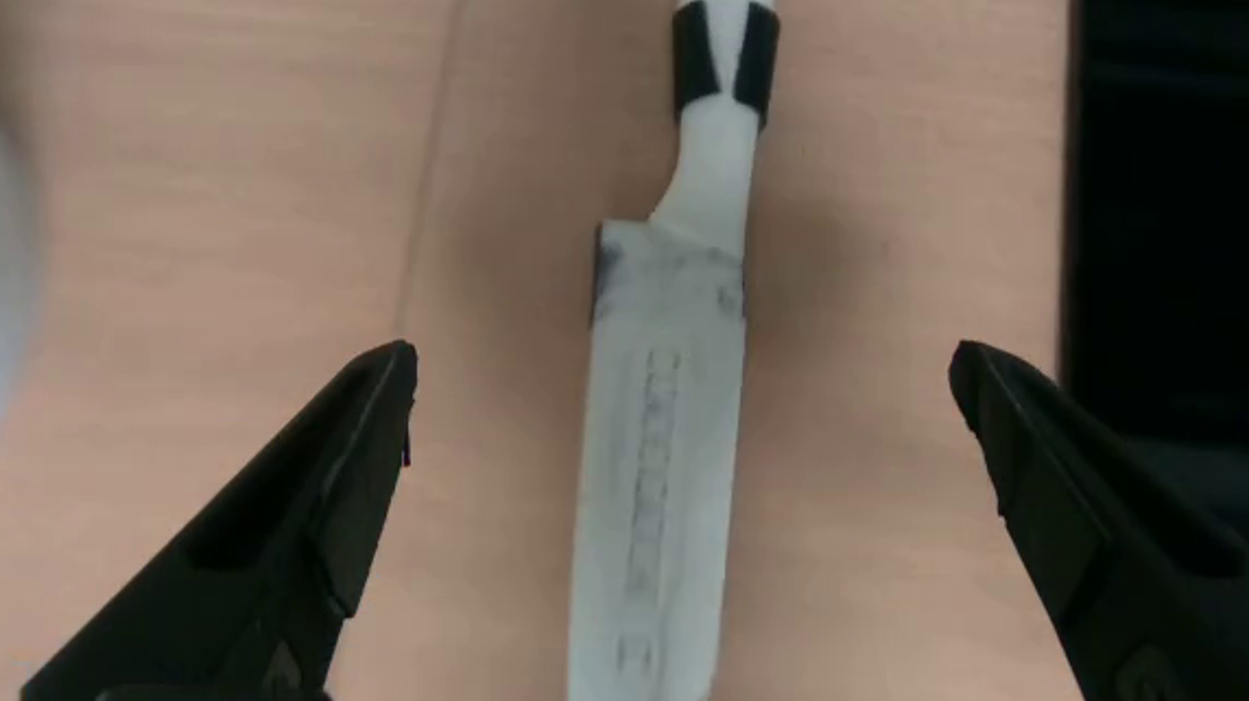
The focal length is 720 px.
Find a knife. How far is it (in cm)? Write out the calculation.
Position in the image: (671, 422)
Opposite edges: (591, 361), (741, 375)
Size in pixels = sqrt((741 - 591)**2 + (375 - 361)**2) = 151 px
True size ~ 4.2 cm
Distance = focal length * true size / size in pixels = 720 * 4.2 / 151 = 20.0 cm
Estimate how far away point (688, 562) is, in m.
0.187
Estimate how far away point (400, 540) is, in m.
0.201
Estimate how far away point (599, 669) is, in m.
0.187
